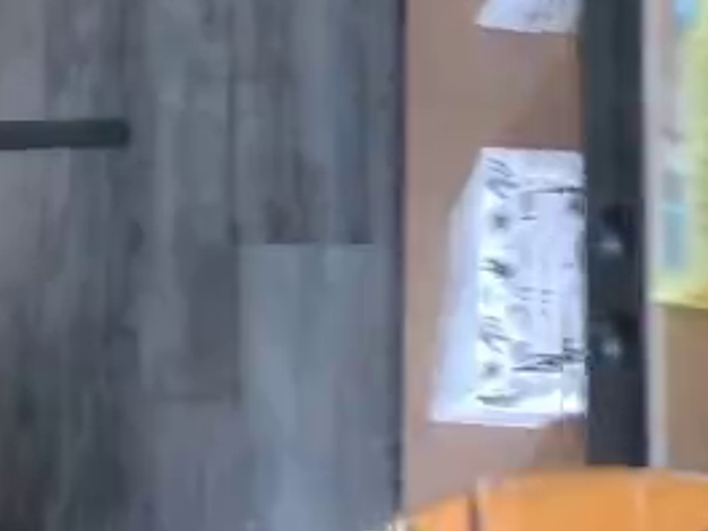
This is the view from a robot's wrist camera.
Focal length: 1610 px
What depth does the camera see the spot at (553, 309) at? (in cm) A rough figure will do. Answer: Approx. 76 cm.
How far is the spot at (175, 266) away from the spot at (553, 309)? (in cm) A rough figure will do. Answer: Approx. 33 cm.
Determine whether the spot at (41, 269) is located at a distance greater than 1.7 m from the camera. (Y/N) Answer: N.
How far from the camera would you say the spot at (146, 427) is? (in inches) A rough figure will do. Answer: Approx. 40 in.
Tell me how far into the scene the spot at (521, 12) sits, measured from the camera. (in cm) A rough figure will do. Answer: Approx. 94 cm.
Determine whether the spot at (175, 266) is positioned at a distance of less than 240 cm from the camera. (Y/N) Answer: Y.
